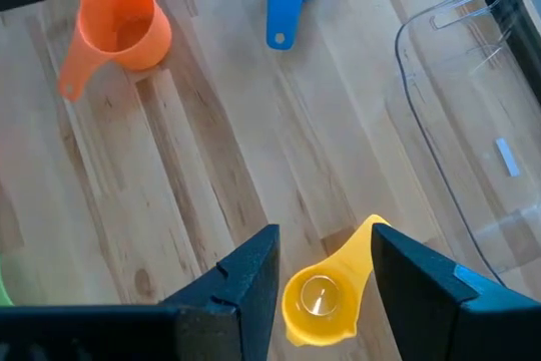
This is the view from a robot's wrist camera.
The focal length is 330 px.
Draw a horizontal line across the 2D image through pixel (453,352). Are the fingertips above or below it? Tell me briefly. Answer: In the 2D image, the fingertips are above pixel (453,352).
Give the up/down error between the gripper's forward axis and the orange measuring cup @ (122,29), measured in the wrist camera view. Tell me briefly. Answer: Target offset 9.1 cm up.
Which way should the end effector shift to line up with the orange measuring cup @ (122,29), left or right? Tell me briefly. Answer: Left.
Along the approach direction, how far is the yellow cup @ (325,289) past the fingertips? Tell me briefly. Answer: That'd be 17.8 cm.
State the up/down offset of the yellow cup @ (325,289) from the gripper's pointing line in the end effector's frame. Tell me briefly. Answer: 16.6 cm down.
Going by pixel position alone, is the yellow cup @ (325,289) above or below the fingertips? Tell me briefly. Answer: In the 2D image, the yellow cup @ (325,289) is below the fingertips.
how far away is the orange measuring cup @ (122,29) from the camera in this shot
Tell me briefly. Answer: About 38.5 cm from the camera.
